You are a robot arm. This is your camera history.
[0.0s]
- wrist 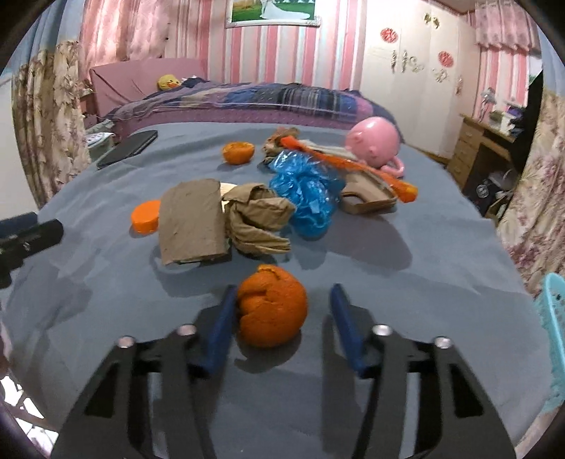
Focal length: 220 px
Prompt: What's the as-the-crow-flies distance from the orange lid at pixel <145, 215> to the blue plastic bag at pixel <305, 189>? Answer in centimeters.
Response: Roughly 14.6 centimeters

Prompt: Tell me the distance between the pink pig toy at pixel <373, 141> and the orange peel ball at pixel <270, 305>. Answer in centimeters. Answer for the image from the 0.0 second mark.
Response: Roughly 26.9 centimeters

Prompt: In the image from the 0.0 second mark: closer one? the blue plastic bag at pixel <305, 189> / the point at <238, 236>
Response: The point at <238, 236>

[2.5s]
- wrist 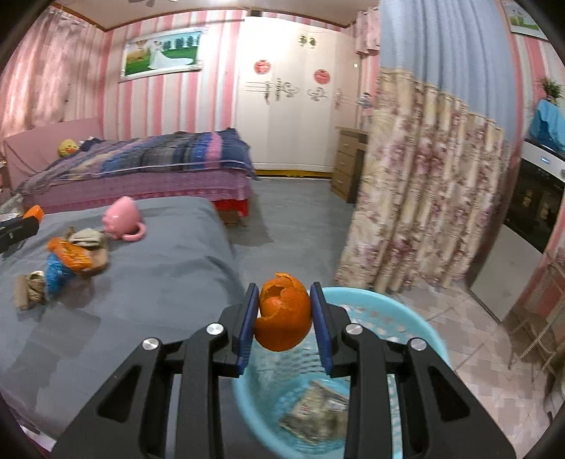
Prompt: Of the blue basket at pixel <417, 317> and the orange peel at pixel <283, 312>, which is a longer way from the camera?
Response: The blue basket

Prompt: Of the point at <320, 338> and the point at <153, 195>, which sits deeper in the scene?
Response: The point at <153, 195>

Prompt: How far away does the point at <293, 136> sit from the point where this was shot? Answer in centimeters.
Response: Roughly 254.0 centimeters

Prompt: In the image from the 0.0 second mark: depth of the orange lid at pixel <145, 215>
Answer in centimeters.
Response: Roughly 17.3 centimeters

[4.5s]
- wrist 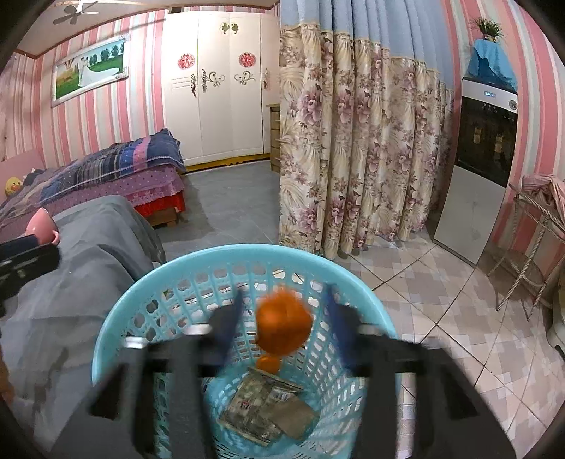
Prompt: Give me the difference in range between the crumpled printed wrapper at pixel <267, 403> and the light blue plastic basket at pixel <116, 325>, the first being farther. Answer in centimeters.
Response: Roughly 11.6 centimeters

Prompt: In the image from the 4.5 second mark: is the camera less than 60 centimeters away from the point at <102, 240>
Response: Yes

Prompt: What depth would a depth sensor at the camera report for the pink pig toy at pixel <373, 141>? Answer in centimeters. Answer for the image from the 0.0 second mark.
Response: Roughly 26.9 centimeters

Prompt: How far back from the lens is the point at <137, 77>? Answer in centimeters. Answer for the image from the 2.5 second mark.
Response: Roughly 204.0 centimeters

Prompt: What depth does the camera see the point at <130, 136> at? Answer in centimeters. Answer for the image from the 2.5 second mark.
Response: Roughly 246.0 centimeters

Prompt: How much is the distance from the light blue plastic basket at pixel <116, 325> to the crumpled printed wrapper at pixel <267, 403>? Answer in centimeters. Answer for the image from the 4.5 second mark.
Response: Roughly 25.1 centimeters

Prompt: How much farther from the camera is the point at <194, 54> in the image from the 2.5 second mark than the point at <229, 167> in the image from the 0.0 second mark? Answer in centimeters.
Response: 184.5 centimeters

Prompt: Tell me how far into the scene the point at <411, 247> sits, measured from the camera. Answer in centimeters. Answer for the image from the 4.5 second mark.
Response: Roughly 109.3 centimeters

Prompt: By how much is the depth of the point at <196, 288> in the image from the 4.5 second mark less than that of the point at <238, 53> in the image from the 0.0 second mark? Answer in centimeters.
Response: 206.7 centimeters

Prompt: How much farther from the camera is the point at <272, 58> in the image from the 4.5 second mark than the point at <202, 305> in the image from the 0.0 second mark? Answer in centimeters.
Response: 204.8 centimeters

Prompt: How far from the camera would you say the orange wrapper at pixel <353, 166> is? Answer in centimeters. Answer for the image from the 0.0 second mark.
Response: Roughly 17.3 centimeters

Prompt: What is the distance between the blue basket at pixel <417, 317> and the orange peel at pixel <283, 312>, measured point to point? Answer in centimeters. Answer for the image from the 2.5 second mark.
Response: Roughly 24.9 centimeters

